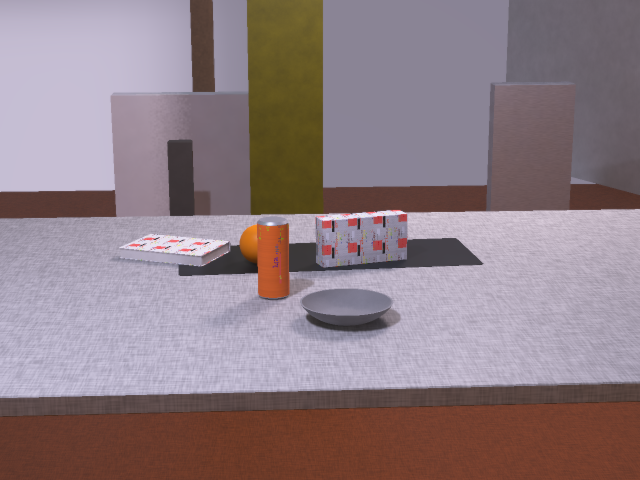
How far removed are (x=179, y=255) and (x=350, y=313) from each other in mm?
450

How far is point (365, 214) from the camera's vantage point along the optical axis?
80.76 inches

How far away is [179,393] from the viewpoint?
142.4 centimetres

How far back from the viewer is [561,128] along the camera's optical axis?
4.093m

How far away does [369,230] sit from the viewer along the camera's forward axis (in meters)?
2.037

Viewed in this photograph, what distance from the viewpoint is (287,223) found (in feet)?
5.931

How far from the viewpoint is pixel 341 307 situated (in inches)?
69.49

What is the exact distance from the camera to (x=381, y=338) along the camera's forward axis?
1.632 metres

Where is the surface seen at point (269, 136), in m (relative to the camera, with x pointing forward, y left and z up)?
(3.603, 0.168, 0.344)

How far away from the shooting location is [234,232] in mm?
2305

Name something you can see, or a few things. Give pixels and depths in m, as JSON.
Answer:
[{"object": "can", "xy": [273, 257], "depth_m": 1.804}, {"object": "bowl", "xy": [346, 305], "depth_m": 1.769}]

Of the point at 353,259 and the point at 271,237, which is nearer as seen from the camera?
the point at 271,237

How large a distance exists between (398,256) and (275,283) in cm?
34.2

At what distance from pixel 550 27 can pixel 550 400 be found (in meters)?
5.816

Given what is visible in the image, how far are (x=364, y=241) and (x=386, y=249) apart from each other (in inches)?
1.94

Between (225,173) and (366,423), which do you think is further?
(225,173)

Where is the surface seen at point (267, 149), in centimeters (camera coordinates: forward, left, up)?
(361.3, 17.5, 30.2)

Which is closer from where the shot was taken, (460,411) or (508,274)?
(508,274)
